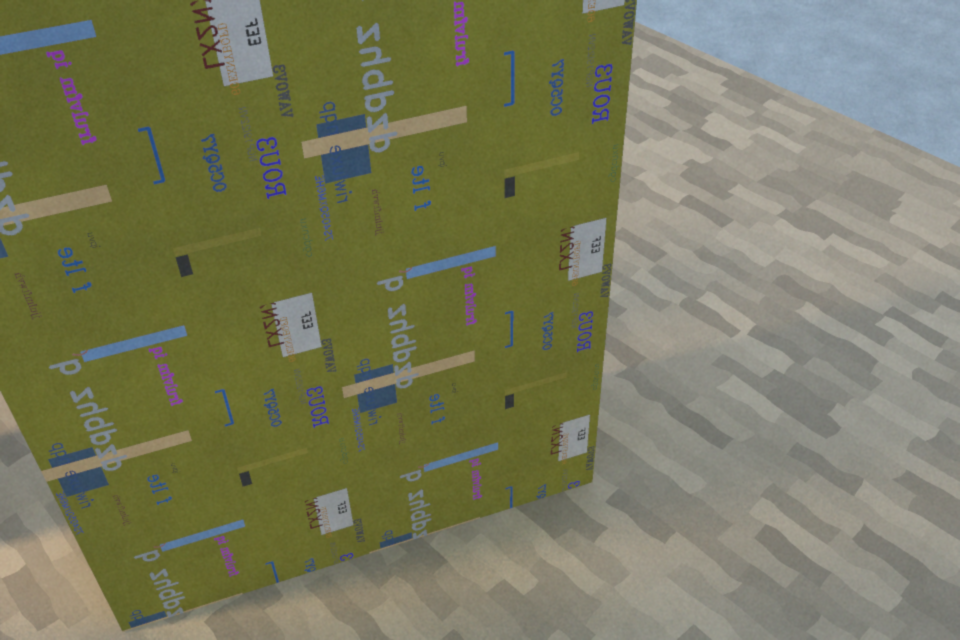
The range from the camera to the spot at pixel (252, 270) is 0.319 metres.
When the spot at pixel (172, 166) and the spot at pixel (778, 336) are compared by distance to the camera, the closer is the spot at pixel (172, 166).
In this photo, of the spot at pixel (25, 471) and the spot at pixel (165, 266), the one closer to the camera is the spot at pixel (165, 266).
The z-distance from the camera to the spot at pixel (614, 368) is 0.513 metres.
In camera coordinates, the spot at pixel (593, 450) has a depth of 0.447 metres.
The direct distance between the spot at pixel (778, 336) and the spot at pixel (165, 266) works out to 0.329 metres.
